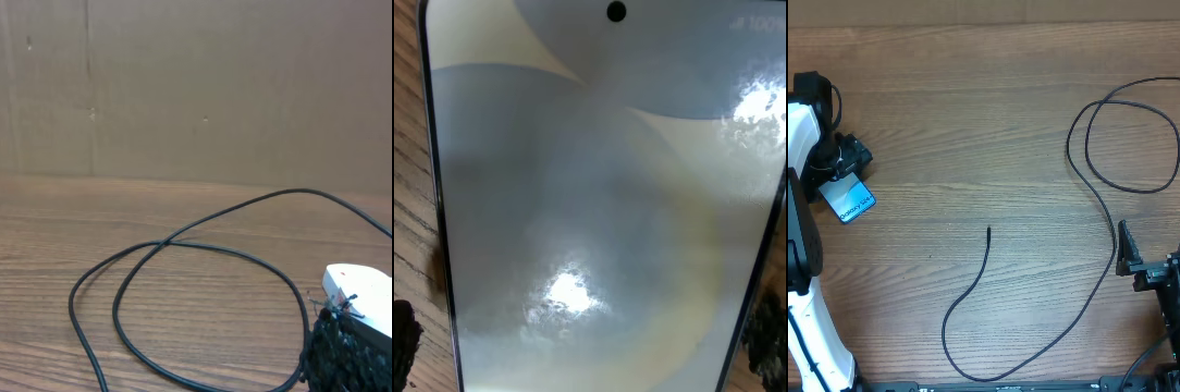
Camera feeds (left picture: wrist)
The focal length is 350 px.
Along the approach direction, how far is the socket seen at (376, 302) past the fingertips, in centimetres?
15.4
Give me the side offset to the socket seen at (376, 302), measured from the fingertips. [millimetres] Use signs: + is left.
-189
